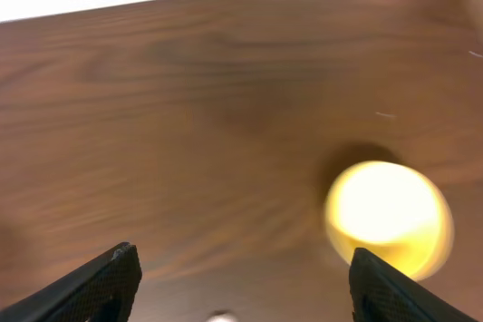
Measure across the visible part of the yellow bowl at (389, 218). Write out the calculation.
True span ≈ 15.8 cm
Opposite edges: (326, 201), (452, 234)
Span in pixels = √((452 − 326)² + (234 − 201)²) = 130 px
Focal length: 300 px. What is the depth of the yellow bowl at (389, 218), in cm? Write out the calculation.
Depth = focal length × true span ÷ span in pixels = 300 × 15.8 ÷ 130 = 36.5 cm
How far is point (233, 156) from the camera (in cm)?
34.9
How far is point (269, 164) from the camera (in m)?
0.350
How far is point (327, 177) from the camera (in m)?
0.352
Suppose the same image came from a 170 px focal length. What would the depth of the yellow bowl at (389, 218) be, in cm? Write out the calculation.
Depth = focal length × true span ÷ span in pixels = 170 × 15.8 ÷ 130 = 20.7 cm
